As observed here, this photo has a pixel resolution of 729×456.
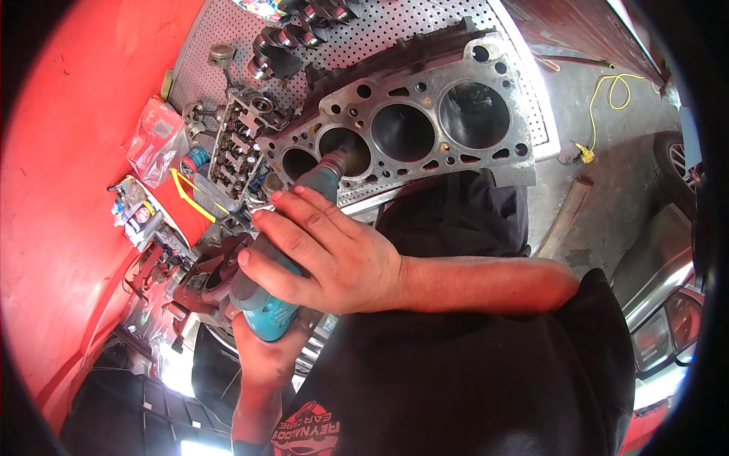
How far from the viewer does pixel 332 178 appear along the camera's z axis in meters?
0.237

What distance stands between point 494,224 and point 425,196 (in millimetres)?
222

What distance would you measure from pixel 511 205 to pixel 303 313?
41.3 cm

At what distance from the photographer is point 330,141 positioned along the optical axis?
296mm

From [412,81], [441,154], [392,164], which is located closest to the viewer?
[412,81]

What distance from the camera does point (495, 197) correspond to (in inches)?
15.53

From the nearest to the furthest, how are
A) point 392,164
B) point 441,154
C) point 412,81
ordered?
point 412,81, point 441,154, point 392,164

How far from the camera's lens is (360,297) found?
190mm

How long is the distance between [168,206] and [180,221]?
9.2 cm

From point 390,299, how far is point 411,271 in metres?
0.034

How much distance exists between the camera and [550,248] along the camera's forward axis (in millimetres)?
1161

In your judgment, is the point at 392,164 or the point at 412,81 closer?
the point at 412,81

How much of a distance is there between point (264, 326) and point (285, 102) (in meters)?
0.551

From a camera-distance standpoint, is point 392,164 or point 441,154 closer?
point 441,154

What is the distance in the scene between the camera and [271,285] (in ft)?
0.492

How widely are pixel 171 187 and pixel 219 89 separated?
507 mm

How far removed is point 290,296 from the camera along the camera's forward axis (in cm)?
15.5

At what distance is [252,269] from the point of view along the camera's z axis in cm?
14.7

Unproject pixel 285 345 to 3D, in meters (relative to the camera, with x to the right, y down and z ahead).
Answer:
(-0.065, 0.101, 0.190)

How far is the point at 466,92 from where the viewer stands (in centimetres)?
36.0

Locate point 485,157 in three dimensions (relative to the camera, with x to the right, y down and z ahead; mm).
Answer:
(136, -83, 210)

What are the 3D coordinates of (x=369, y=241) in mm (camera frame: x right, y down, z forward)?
(11, 5, 193)
